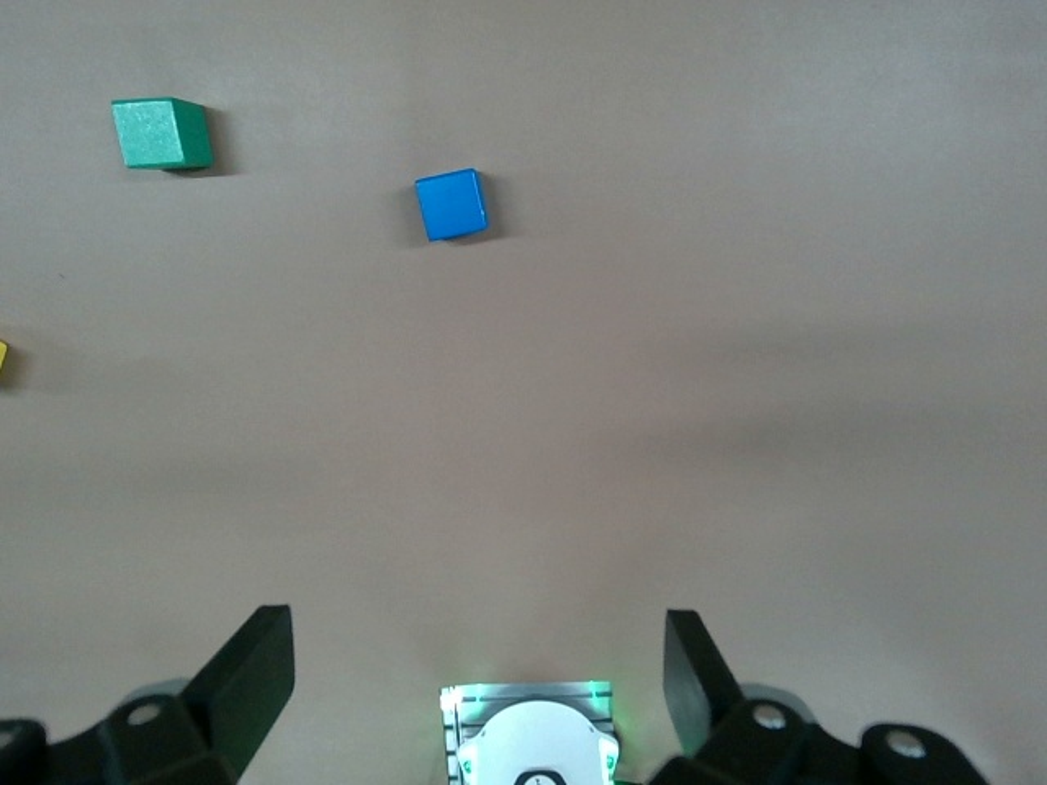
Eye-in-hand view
Q: To carry the green block at [161, 131] over to the blue block at [449, 197], should the arm head toward the right side of the frame?
Options: no | yes
A: yes
Q: Tap the green block at [161, 131] on its side farthest from the blue block at [449, 197]. Does it scoot right or left as the camera sees it?
Options: left | right
A: right
